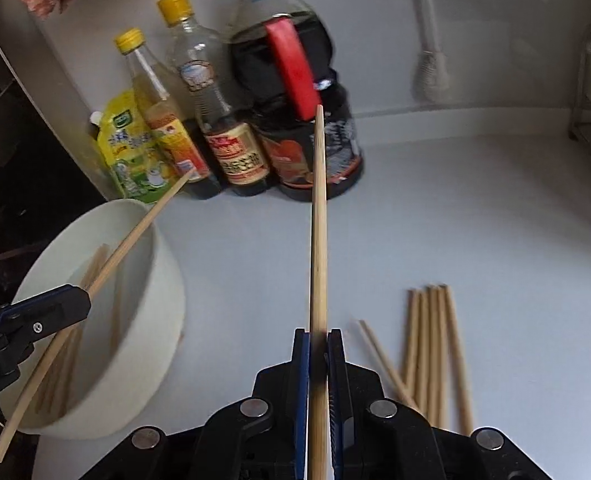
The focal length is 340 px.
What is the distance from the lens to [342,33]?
322 millimetres

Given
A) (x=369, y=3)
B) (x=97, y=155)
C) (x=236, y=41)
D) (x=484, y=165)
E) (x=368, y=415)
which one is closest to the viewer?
(x=368, y=415)

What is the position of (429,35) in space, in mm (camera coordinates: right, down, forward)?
(139, -222, 296)

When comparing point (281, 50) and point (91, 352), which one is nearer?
point (281, 50)

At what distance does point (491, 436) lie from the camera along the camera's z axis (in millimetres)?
57

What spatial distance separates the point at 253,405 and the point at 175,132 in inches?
14.26

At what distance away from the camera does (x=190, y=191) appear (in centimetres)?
44.7

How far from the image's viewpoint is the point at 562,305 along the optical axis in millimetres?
211

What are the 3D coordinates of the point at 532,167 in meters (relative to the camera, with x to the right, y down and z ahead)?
(0.265, -0.087, 0.311)

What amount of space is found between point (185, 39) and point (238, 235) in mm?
224

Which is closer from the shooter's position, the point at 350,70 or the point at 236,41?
the point at 236,41

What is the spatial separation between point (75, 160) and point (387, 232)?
430mm

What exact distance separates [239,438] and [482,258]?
0.270 m

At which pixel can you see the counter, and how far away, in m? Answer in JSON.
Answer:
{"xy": [564, 302], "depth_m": 0.212}

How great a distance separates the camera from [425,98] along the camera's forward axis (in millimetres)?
361

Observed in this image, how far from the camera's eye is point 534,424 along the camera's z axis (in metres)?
0.167

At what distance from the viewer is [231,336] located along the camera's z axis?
0.297 m

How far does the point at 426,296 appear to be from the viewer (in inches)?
10.22
